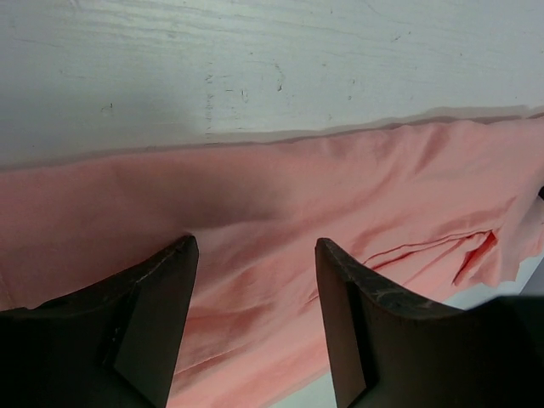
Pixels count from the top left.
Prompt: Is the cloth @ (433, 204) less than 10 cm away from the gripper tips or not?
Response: No

